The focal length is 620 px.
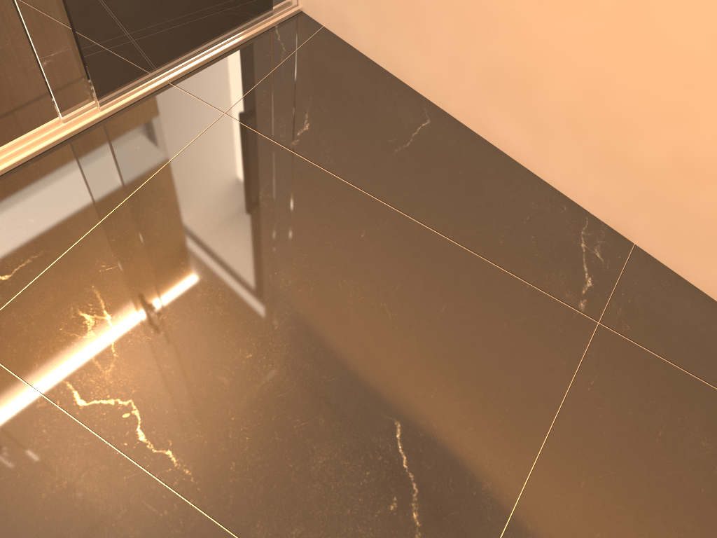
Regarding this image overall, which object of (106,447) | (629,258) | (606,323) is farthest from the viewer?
(629,258)

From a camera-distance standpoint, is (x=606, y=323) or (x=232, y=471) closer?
(x=232, y=471)

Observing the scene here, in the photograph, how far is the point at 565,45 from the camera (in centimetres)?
170

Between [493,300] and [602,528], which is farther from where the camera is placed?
[493,300]

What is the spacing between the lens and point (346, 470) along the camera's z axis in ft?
4.81

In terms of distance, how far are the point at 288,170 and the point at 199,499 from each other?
998 mm

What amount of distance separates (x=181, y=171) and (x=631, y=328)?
1.40 m

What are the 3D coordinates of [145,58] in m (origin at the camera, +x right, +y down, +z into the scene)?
(-0.67, -0.66, 1.96)

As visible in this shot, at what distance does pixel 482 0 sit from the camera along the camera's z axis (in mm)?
1791

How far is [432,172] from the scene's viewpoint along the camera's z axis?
6.56ft

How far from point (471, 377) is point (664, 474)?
1.72ft

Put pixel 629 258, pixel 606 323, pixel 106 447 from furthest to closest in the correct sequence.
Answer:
pixel 629 258, pixel 606 323, pixel 106 447

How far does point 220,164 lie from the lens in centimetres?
192

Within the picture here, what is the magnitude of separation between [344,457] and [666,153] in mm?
1168

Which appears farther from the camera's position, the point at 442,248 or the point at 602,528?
the point at 442,248

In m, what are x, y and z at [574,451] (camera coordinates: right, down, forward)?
(0.54, 0.46, 1.55)

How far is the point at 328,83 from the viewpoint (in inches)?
85.5

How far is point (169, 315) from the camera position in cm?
163

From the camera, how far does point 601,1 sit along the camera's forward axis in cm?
156

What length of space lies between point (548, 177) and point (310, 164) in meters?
0.77

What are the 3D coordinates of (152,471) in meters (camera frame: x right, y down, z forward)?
(-0.47, 0.46, 1.42)

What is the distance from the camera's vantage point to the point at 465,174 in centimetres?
201

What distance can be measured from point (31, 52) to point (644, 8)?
1.89 metres
